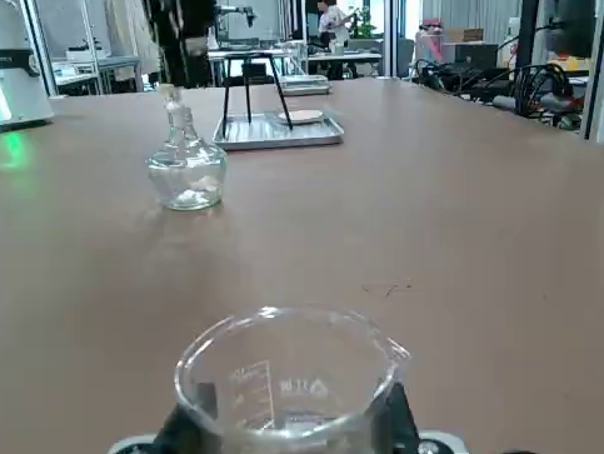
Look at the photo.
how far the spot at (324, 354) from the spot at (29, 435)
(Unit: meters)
Around 0.135 m
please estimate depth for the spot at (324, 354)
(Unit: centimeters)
Around 17.2 cm
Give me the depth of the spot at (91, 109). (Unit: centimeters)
Around 126.3 cm
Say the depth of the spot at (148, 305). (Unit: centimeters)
Around 30.6 cm
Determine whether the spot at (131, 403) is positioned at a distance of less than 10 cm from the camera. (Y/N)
N
